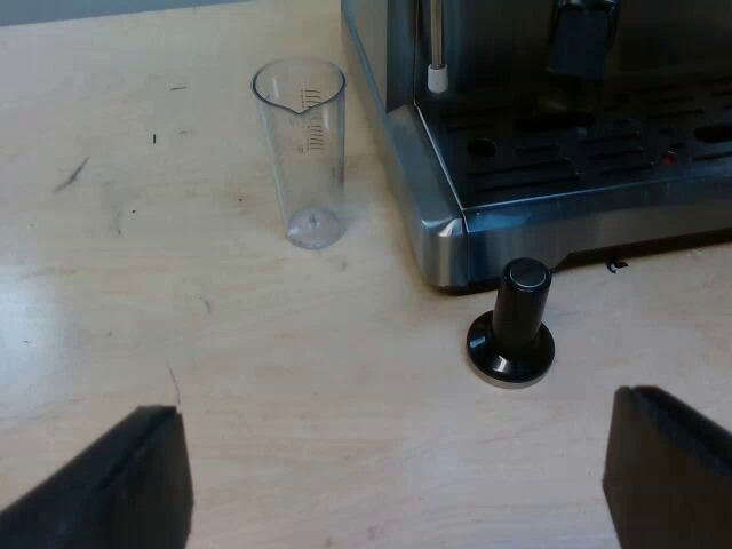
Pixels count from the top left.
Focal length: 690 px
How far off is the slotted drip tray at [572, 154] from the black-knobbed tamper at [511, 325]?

13 cm

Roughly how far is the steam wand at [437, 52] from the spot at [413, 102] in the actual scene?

5 cm

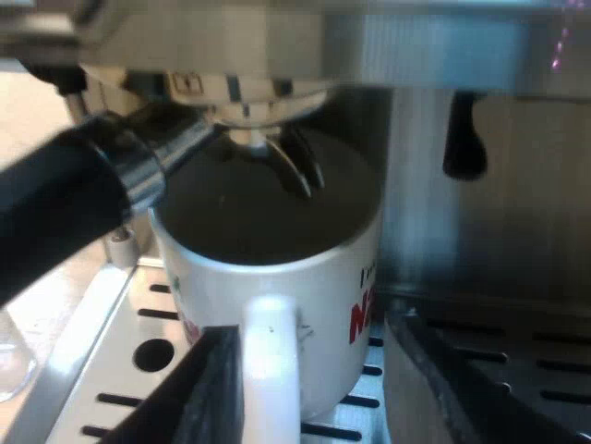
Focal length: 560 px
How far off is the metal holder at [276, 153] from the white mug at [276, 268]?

4 cm

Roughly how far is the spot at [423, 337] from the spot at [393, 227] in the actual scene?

14 cm

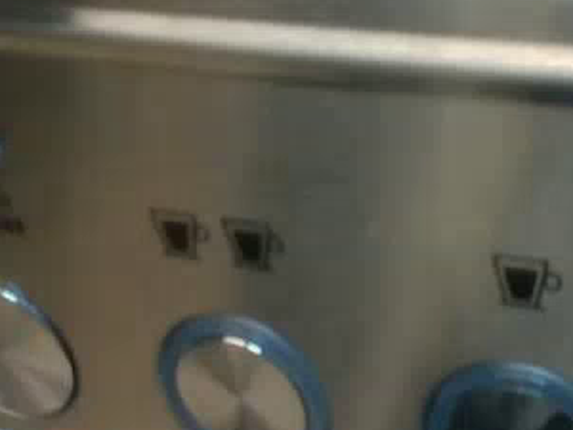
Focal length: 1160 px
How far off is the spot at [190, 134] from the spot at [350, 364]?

3 cm

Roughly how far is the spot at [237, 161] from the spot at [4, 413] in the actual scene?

5 cm

